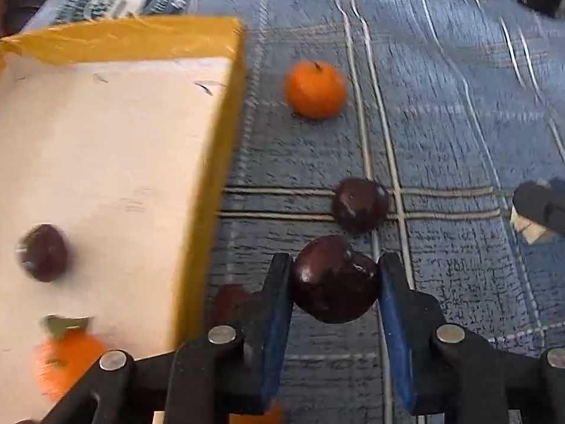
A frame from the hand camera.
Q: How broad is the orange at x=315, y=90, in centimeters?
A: 3.7
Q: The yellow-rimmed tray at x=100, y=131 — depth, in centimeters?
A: 20.3
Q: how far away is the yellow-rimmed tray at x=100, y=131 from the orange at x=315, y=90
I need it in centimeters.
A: 14.4
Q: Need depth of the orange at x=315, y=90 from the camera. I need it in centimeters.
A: 21.3
